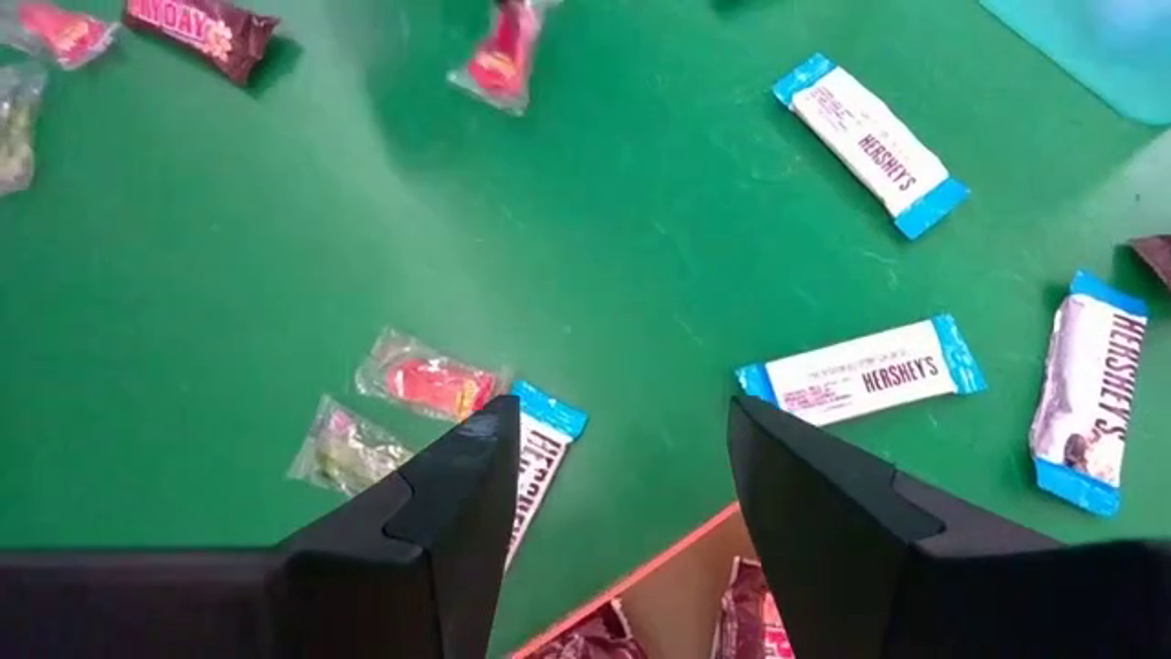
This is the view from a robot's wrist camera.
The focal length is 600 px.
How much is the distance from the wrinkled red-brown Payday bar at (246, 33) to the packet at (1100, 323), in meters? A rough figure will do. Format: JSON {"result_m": 0.42}
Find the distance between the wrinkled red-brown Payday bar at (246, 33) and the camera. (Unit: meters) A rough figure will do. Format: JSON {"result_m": 0.30}
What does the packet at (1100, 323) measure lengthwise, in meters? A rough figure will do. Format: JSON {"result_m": 0.09}
